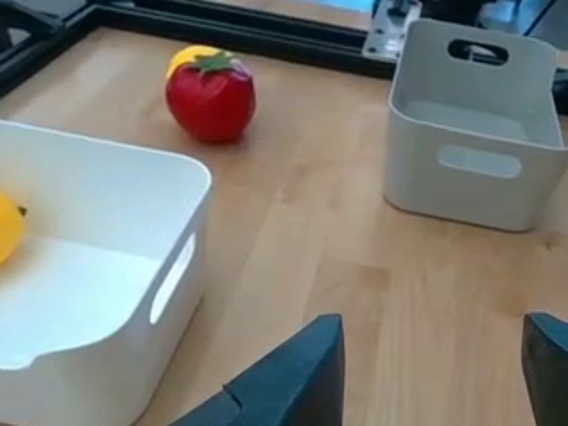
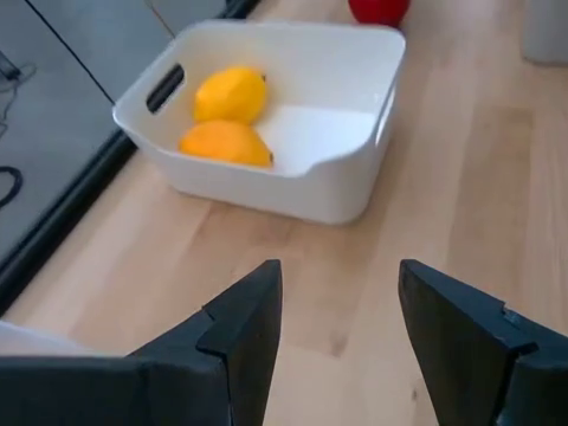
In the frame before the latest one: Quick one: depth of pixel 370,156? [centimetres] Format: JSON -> {"result_cm": 49.3}
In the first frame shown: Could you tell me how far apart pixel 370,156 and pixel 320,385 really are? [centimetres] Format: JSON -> {"result_cm": 42.2}
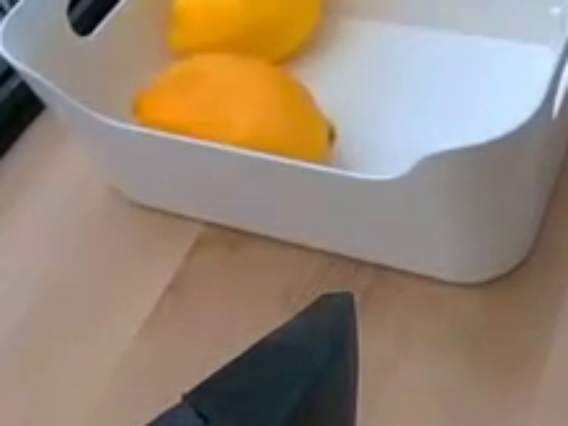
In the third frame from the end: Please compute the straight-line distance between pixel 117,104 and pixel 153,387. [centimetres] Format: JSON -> {"result_cm": 29.9}
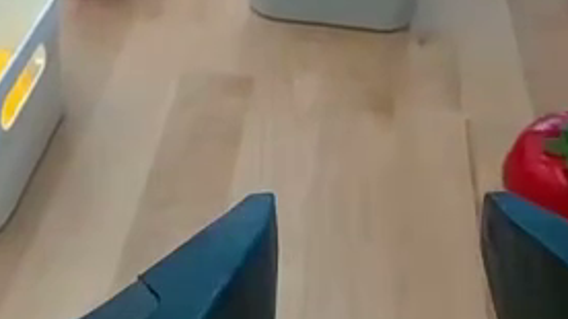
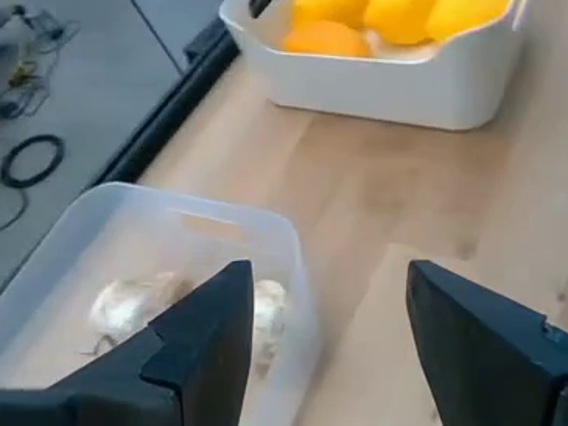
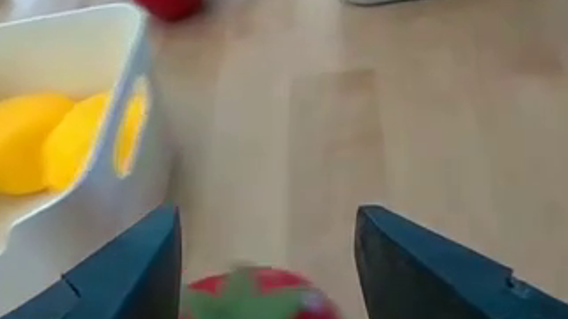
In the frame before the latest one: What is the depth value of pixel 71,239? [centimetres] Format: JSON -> {"result_cm": 26.4}
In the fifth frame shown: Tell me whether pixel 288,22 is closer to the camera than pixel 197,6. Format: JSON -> {"result": true}
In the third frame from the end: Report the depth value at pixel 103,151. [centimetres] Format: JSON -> {"result_cm": 39.5}
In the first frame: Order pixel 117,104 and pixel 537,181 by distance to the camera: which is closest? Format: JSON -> {"result": "pixel 537,181"}
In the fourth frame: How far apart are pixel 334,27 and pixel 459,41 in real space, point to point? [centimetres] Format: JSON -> {"result_cm": 9.4}
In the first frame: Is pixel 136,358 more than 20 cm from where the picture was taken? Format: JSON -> {"result": true}
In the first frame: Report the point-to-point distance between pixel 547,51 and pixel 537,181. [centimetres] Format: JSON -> {"result_cm": 18.2}
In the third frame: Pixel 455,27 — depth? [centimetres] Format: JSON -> {"result_cm": 35.9}
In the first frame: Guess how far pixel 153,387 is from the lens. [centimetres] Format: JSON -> {"result_cm": 30.6}
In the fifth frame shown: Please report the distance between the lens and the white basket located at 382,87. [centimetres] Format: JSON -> {"result_cm": 32.2}
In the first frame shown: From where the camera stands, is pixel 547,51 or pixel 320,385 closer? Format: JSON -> {"result": "pixel 320,385"}
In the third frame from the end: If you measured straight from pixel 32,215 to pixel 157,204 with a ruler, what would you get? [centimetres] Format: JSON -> {"result_cm": 6.5}
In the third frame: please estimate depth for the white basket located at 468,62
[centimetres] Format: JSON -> {"result_cm": 34.9}
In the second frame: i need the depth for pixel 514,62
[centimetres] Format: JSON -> {"result_cm": 35.4}
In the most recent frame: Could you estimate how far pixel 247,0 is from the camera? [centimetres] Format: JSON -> {"result_cm": 41.6}
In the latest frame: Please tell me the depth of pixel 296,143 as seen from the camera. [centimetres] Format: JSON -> {"result_cm": 30.2}
